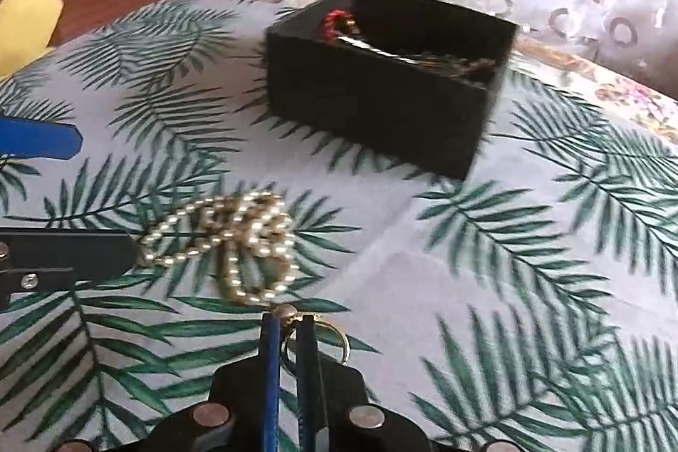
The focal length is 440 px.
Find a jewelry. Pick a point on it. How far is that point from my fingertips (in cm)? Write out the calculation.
Where the fingertips would meet: pixel (291, 341), depth ≈ 12.9 cm
Jewelry: pixel (252, 220), depth ≈ 19.3 cm
Forward = object depth - fingertip depth = 19.3 - 12.9 = 6.4 cm
Right of the fingertips ≈ -1.7 cm
Down from the fingertips ≈ -3.7 cm
Distance = √(forward² + right² + down²) = √(6.4² + (-1.7)² + (-3.7)²) = 7.6 cm
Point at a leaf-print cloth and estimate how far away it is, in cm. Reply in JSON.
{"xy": [596, 301], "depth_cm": 16.5}
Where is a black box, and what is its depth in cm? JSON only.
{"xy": [422, 117], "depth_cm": 21.0}
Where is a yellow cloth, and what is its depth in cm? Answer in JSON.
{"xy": [23, 24], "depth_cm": 51.7}
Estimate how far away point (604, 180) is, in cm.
22.4
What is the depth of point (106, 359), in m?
0.154
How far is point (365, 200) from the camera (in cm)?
21.3
